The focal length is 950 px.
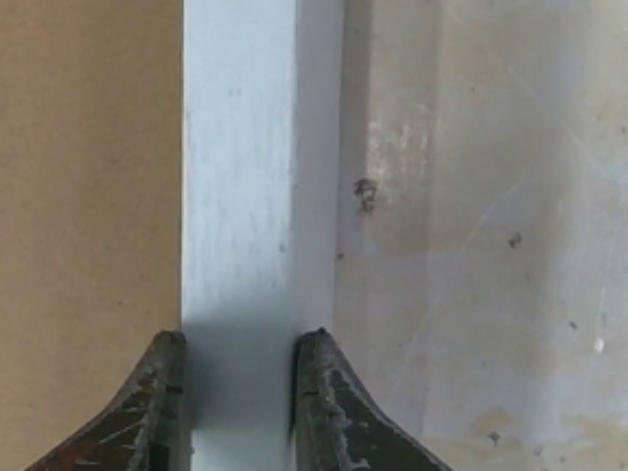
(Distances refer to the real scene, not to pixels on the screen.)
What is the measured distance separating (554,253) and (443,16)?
0.04 meters

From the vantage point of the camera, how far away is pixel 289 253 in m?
0.14

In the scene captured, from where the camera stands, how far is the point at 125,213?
15.6cm

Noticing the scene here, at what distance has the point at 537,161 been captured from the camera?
0.496 feet

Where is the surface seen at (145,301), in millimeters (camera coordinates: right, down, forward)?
(-29, 11, 159)

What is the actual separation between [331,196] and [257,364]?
3.3cm

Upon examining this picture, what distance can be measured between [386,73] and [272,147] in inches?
1.21

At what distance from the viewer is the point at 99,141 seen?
0.15 metres

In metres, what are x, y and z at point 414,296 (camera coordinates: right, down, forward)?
(0.017, 0.010, 0.160)

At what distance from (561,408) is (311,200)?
0.05 meters

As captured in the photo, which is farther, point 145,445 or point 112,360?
point 112,360

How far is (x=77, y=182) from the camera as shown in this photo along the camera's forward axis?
15.7 centimetres

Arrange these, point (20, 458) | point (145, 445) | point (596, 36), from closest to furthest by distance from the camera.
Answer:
point (145, 445) < point (596, 36) < point (20, 458)

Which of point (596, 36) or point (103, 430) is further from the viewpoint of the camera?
point (596, 36)

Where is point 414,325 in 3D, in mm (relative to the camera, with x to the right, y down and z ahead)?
(17, 15, 161)

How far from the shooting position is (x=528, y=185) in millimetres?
152

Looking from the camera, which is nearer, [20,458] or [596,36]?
[596,36]

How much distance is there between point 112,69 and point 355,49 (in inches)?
1.56

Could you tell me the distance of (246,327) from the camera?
0.451 ft

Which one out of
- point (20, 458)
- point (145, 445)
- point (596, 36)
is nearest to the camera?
point (145, 445)

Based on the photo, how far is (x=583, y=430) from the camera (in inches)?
6.15

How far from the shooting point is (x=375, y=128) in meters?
0.16

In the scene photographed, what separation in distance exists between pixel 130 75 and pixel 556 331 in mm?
80
